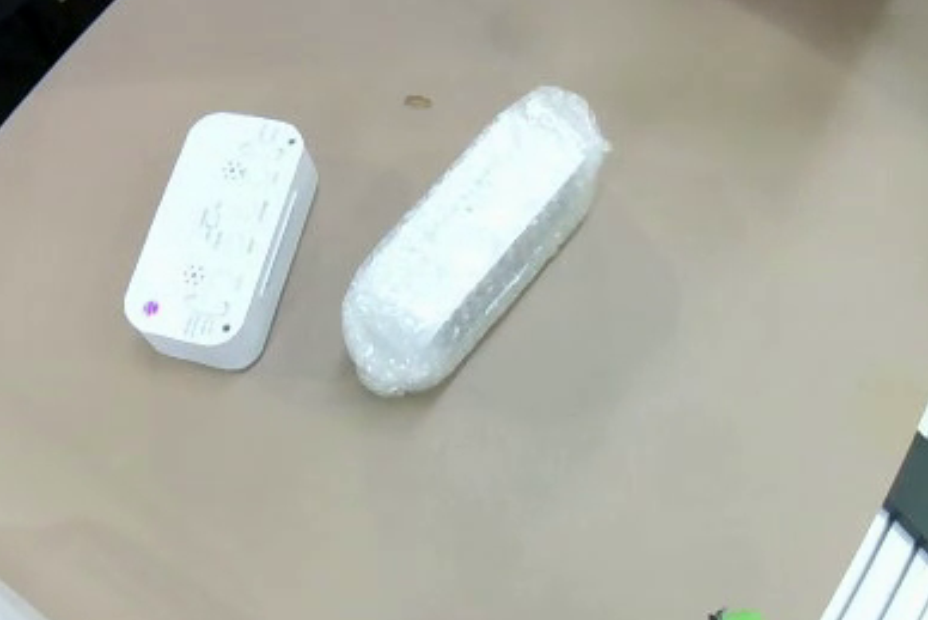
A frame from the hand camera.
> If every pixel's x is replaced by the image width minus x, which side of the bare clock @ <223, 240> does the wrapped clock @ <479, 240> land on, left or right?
Left.
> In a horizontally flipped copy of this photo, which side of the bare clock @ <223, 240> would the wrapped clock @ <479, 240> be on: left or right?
Left.
